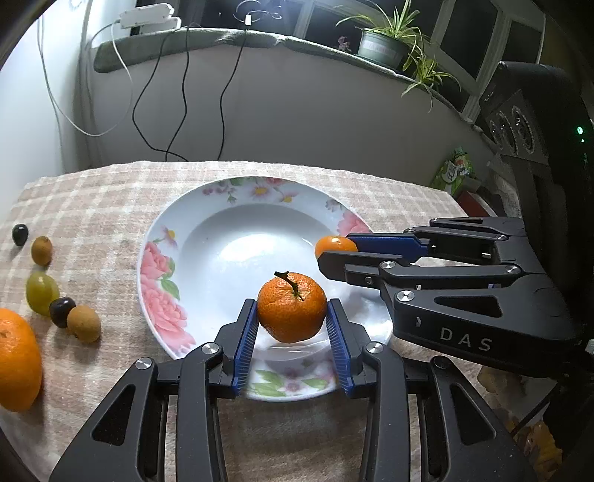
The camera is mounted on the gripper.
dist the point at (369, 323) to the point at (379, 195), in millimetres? 218 mm.
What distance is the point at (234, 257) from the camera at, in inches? 6.6 in.
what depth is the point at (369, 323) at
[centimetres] 13.5 cm.
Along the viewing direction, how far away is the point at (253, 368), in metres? 0.104 m.
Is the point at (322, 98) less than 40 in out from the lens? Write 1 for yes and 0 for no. 1
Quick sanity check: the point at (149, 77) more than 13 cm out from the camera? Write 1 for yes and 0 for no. 1
